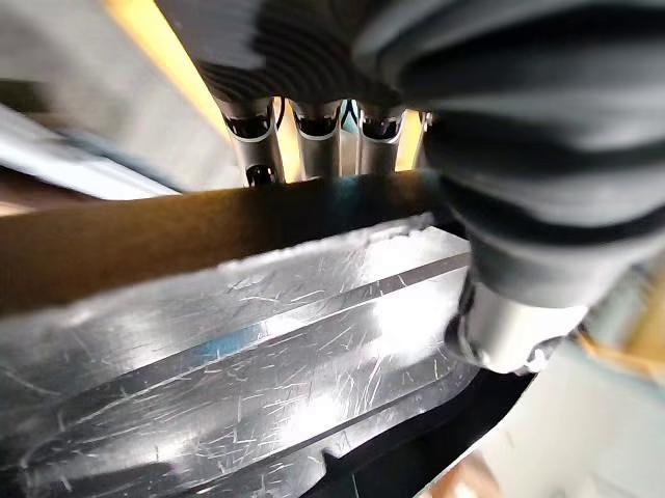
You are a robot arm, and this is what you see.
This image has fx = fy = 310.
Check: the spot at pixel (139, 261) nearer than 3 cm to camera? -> no
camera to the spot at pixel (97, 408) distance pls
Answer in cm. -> Estimated at 10.0 cm.
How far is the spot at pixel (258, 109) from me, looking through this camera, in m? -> The spot at pixel (258, 109) sits about 0.105 m away.
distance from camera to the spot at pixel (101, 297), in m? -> Maybe 0.060 m.
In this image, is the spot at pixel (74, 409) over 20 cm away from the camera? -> no
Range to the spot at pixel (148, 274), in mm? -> Roughly 65 mm from the viewpoint.
